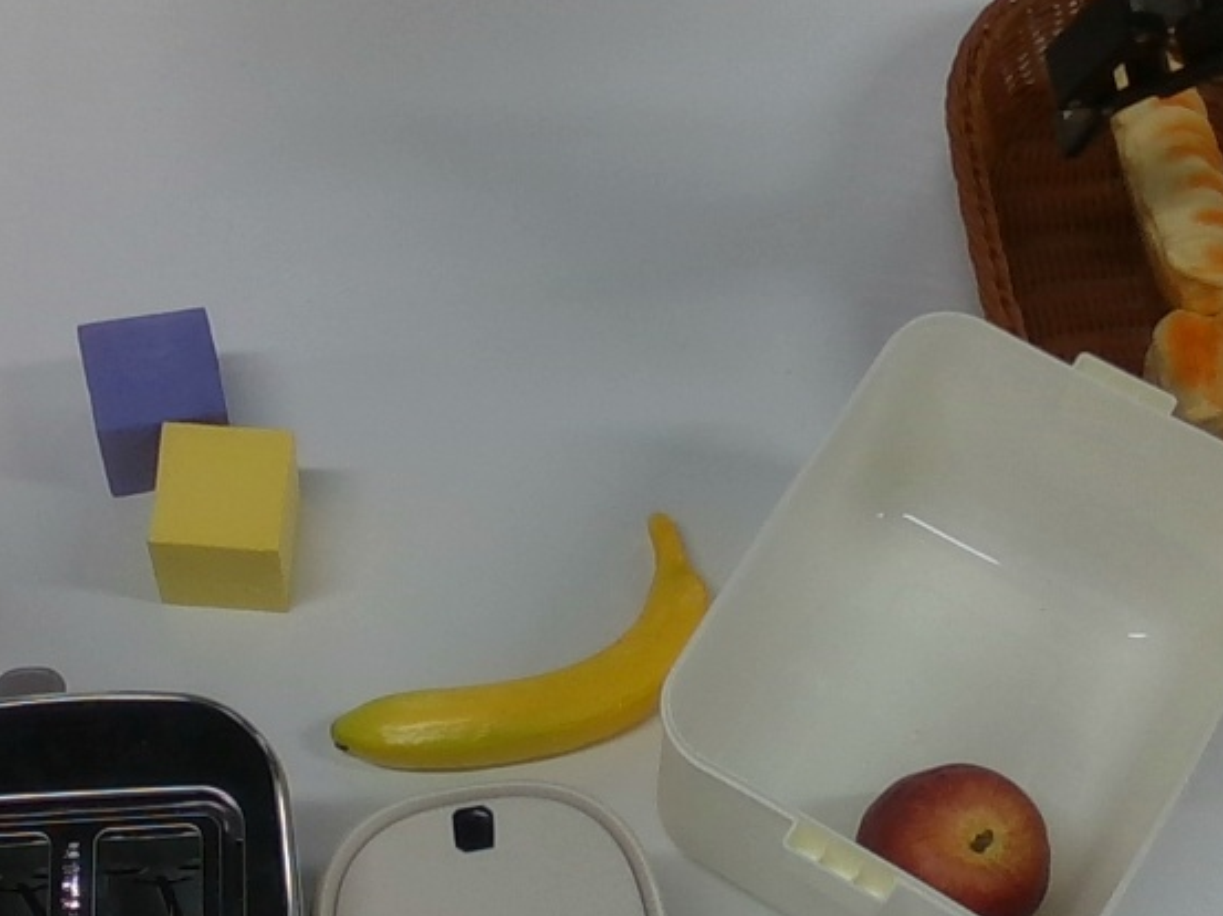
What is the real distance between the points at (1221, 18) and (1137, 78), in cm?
4.5
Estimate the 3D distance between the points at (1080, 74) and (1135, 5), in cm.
3.8
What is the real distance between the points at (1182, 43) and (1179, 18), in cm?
1.2
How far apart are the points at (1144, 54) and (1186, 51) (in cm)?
1.9
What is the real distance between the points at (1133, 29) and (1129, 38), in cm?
0.7
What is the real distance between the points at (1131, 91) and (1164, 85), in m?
0.015
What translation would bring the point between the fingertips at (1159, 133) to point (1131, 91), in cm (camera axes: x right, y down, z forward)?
-3.3, 0.0, -6.2
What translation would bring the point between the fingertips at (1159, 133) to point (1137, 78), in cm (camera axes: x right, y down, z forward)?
-3.2, -0.4, -6.7
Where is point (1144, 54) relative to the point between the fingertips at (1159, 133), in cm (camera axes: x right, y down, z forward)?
-2.9, -1.4, -6.8
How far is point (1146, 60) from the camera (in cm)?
80.8
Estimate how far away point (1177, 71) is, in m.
0.799
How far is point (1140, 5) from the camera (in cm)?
76.7
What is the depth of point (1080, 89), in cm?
80.7
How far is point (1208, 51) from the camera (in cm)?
79.1
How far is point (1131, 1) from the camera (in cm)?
76.9
